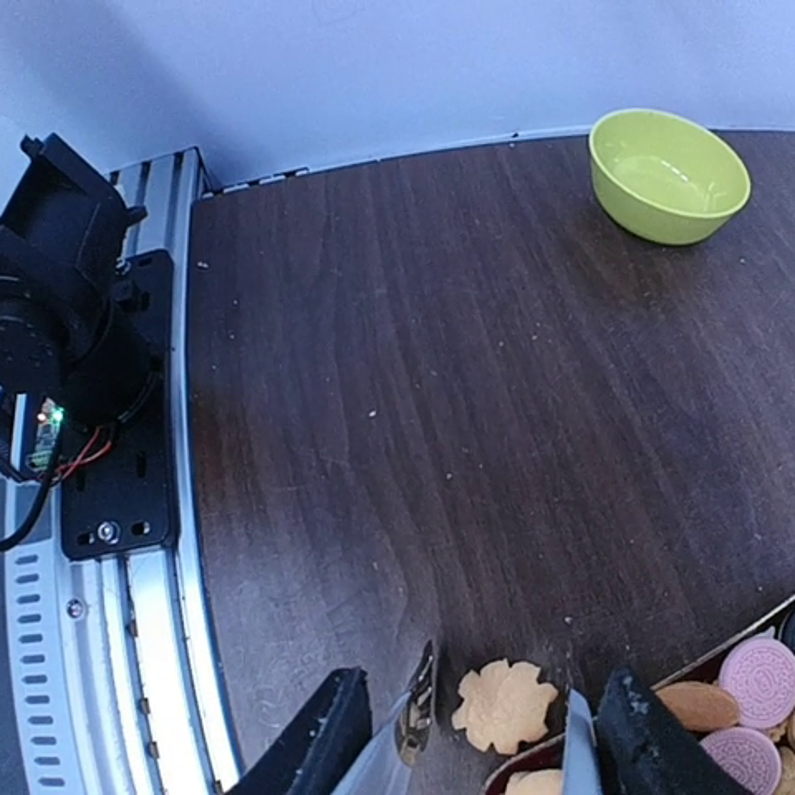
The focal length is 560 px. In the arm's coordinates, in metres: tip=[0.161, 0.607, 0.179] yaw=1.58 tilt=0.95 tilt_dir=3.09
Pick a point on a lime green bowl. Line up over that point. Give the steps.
Lime green bowl: at (673, 183)
Going straight down, the gripper lands at: (458, 694)
Error right in the picture ≈ 0.155 m
Error up in the picture ≈ 0.321 m
Picture right, in the arm's axes = (cos(yaw), sin(yaw)) = (cos(1.58), sin(1.58)) = (-0.009, 1.000)
Picture up, in the arm's axes = (-sin(yaw), cos(yaw)) = (-1.000, -0.009)
Move = error right · picture right + error up · picture up = 0.155 · (-0.009, 1.000) + 0.321 · (-1.000, -0.009) = (-0.322, 0.152) m
Goal = tip + move = (0.161, 0.607) + (-0.322, 0.152) = (-0.161, 0.759) m
Length of the move = √((-0.322)² + 0.152²) = 0.356 m
Lined up to begin with (within 0.02 m)? 0.356 ≥ 0.02, so no
